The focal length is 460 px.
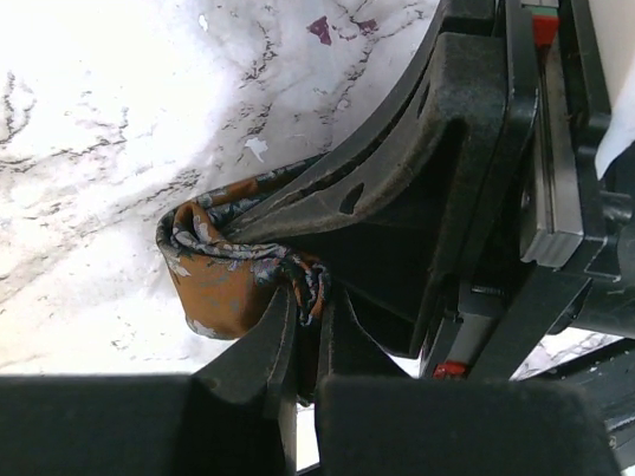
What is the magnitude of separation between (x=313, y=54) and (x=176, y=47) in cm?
4.5

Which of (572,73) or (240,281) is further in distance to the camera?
(240,281)

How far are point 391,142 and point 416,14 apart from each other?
3.44 inches

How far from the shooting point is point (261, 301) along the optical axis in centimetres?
14.8

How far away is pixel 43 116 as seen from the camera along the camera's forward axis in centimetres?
14.8

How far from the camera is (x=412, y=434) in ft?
0.103

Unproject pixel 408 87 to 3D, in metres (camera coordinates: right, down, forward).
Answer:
(0.022, -0.036, 0.110)

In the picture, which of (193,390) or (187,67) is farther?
(187,67)

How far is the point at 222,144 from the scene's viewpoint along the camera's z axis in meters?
0.166

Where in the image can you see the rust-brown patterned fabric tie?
[225, 289]

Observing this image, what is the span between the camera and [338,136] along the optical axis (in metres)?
0.176

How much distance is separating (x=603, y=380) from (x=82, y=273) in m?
0.306

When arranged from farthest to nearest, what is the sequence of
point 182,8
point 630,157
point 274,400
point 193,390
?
1. point 182,8
2. point 630,157
3. point 274,400
4. point 193,390

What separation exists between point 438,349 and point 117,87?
126mm

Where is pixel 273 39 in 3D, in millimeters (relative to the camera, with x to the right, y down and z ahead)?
(-15, -67, 155)

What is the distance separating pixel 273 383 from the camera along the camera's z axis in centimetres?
7.4

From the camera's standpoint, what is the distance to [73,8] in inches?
5.45

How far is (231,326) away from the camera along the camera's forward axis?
0.154 meters
